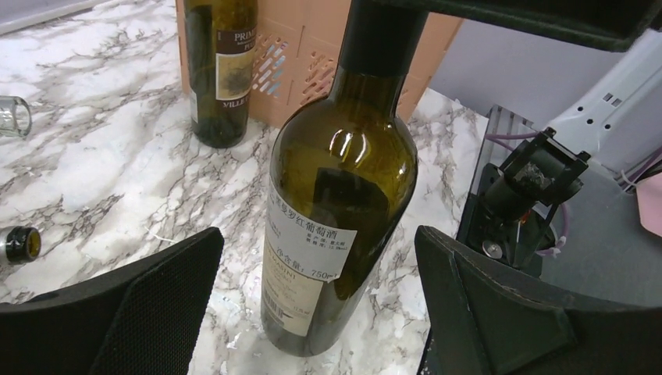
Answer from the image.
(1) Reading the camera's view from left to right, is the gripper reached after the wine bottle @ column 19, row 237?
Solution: yes
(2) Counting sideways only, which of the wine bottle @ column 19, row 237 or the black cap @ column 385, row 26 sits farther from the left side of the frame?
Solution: the black cap
